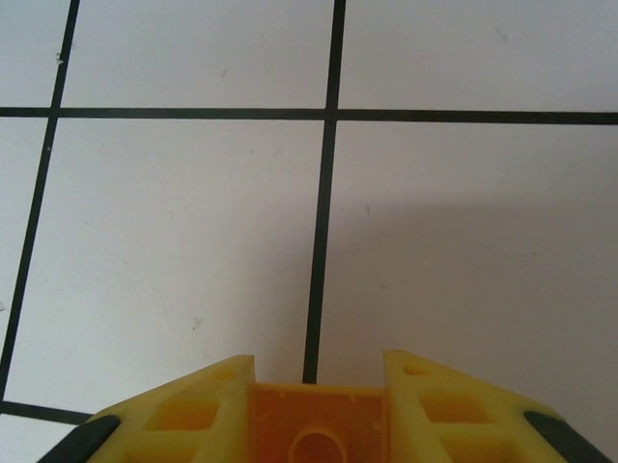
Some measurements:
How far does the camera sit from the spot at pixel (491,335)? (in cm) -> 10.3 centimetres from the camera.
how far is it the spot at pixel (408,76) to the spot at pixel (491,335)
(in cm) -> roughly 8.0 centimetres
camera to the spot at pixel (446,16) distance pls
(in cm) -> 11.9 centimetres or so.
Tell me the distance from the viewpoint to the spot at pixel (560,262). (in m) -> About 0.103 metres from the camera.
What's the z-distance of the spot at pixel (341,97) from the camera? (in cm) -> It's 12.0 centimetres away.
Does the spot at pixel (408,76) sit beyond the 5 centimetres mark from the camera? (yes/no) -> Yes
